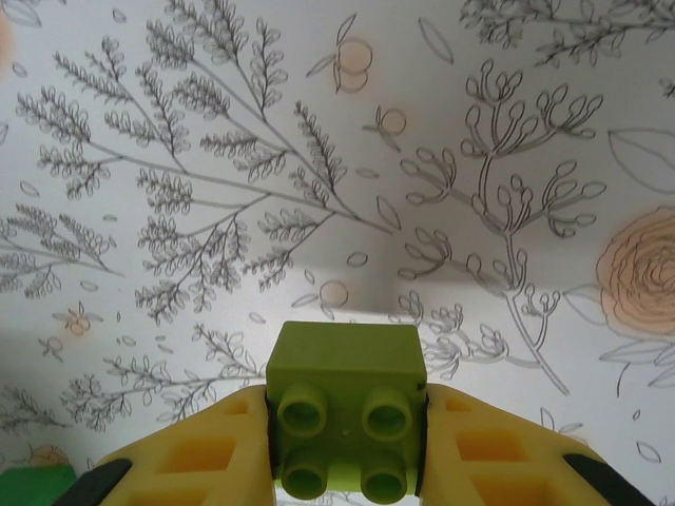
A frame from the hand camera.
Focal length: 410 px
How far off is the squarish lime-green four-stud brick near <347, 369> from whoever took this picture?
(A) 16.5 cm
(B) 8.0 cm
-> B
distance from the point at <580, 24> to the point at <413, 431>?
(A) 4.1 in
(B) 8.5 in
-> A
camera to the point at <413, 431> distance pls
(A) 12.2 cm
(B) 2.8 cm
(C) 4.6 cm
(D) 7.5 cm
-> D
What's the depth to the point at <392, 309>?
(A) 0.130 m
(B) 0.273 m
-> A
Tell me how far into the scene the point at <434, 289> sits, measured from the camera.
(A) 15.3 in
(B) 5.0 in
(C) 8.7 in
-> B
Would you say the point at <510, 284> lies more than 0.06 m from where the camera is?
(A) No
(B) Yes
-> B
